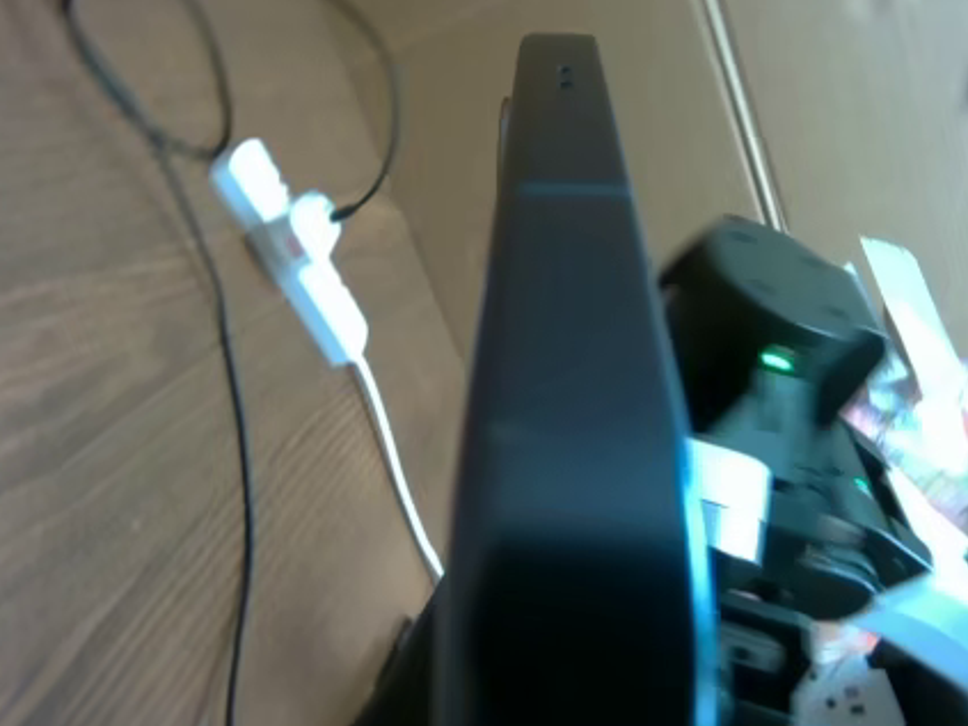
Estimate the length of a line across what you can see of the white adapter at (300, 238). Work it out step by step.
Actual size ~ 20.2 cm
Opposite edges: (238, 144), (367, 338)
Apparent size = sqrt((367 - 238)**2 + (338 - 144)**2) = 233 px
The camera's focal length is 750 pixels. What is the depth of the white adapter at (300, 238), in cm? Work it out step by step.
Distance = focal length * actual size / apparent size = 750 * 20.2 / 233 = 65.0 cm
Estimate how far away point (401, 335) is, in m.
0.846
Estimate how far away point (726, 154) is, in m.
0.888
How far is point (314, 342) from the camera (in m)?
0.655
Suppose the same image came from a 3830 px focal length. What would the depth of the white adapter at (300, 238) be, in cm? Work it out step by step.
Distance = focal length * actual size / apparent size = 3830 * 20.2 / 233 = 332.0 cm
